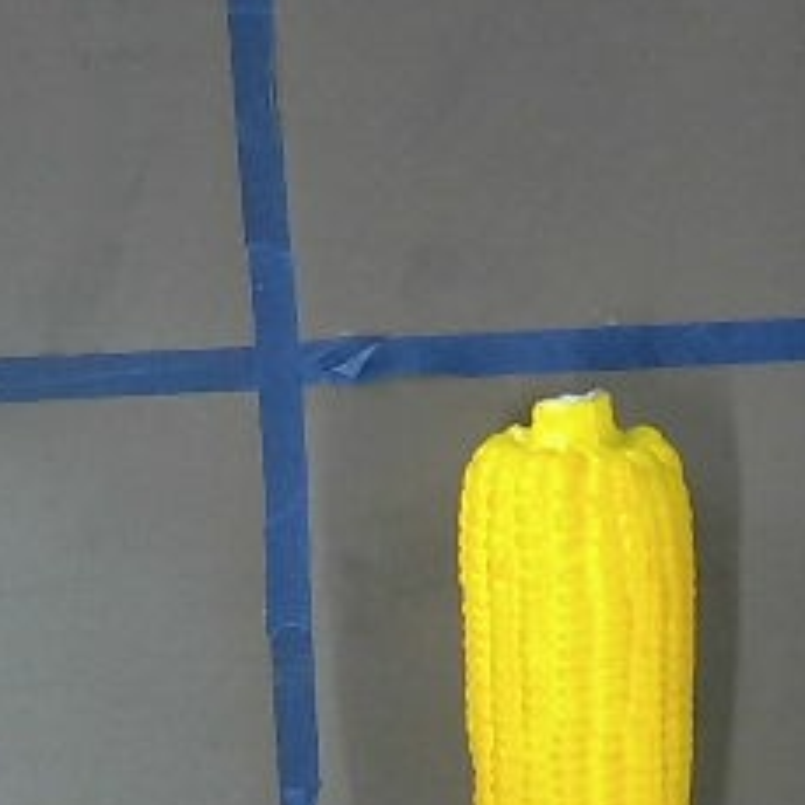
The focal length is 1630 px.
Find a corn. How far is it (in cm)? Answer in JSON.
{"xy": [575, 502], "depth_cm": 34.3}
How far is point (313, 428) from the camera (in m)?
0.377
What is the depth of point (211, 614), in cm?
38.6
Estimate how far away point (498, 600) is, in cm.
35.2
